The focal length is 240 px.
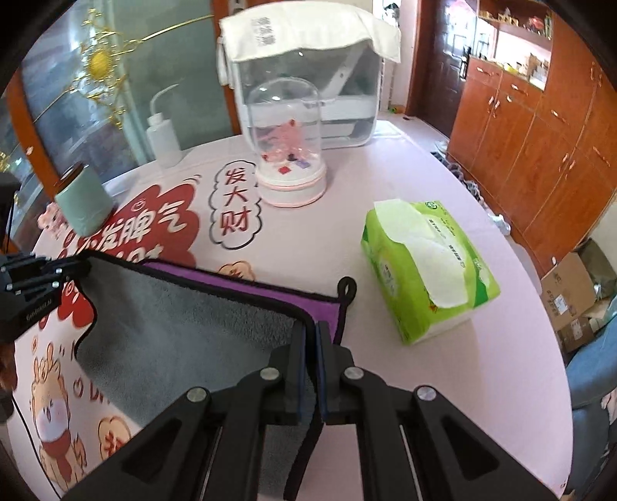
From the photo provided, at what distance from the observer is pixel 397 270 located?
198 mm

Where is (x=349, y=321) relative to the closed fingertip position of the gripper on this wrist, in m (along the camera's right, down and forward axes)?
(0.040, 0.020, 0.101)

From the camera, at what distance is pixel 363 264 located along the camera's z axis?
26.8cm

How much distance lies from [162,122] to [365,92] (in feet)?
1.33

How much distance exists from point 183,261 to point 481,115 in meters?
2.04

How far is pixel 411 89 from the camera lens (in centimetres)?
211.9

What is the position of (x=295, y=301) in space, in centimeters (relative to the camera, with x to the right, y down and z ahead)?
(-1.4, 3.7, 23.8)

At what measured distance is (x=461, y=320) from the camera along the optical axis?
0.20 meters

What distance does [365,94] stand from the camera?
327 millimetres

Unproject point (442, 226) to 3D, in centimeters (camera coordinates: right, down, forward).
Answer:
(13.5, -3.9, 20.9)

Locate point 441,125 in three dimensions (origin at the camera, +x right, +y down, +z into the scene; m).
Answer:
(1.575, -1.654, 2.111)

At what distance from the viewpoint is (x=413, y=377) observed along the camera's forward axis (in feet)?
0.63

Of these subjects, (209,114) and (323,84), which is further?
(209,114)

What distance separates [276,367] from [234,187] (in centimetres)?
34.0

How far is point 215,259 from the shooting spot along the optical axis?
0.913 feet

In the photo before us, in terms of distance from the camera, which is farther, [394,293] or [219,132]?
[219,132]

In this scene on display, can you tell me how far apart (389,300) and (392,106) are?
321.6 centimetres

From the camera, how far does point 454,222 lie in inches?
8.51

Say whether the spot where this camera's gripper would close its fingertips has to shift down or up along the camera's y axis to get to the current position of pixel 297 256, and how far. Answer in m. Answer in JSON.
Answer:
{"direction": "up", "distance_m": 0.047}

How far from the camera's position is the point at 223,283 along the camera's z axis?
0.829 feet

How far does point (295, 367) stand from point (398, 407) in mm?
41

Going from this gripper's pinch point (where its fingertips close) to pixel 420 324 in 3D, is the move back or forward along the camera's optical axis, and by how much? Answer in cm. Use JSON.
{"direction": "forward", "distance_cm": 4.9}

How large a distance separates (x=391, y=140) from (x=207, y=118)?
450 mm

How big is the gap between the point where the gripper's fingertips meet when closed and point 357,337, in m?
0.11

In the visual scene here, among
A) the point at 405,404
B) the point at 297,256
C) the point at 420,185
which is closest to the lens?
the point at 405,404

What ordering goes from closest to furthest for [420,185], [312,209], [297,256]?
[297,256] → [312,209] → [420,185]

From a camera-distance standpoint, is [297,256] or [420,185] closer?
[297,256]
